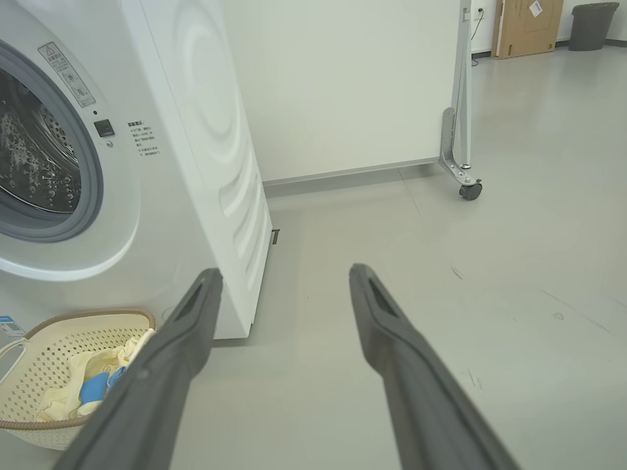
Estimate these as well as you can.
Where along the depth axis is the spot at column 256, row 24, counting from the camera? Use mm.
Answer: about 863 millimeters
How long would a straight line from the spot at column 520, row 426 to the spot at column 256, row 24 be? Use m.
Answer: about 1.038 meters
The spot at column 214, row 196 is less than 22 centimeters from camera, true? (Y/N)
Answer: N
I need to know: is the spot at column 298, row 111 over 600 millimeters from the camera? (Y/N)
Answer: Y
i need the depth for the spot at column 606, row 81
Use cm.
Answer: about 173.1 centimeters
